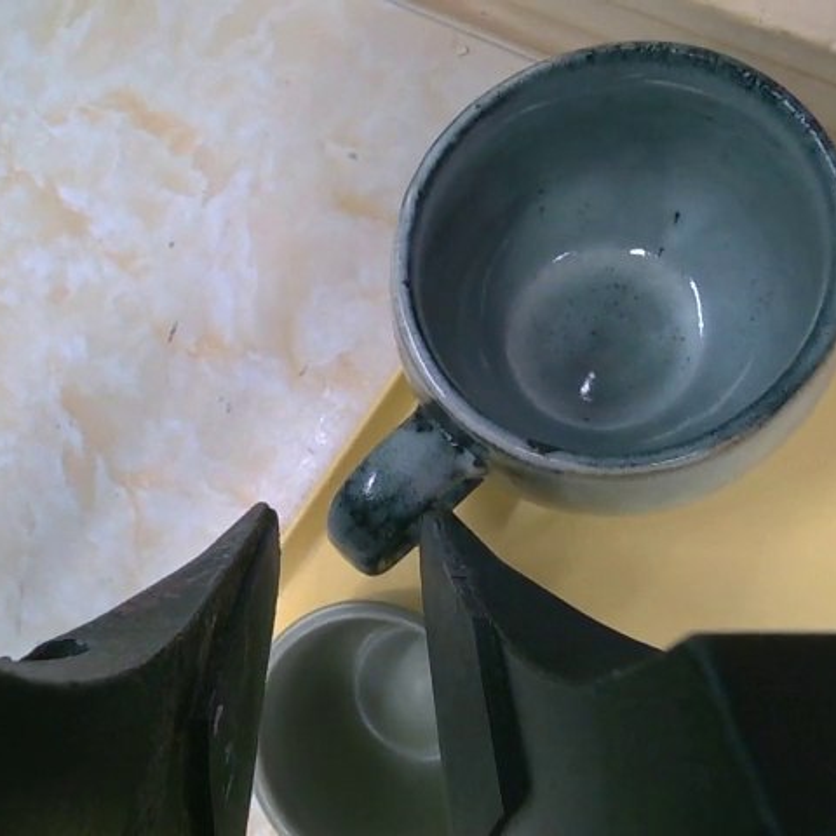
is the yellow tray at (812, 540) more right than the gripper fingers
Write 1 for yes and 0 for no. 1
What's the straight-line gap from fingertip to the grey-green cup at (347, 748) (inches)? Approximately 3.5in
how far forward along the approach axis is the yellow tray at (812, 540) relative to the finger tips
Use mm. Approximately 12mm
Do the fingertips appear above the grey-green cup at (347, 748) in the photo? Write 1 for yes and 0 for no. 1
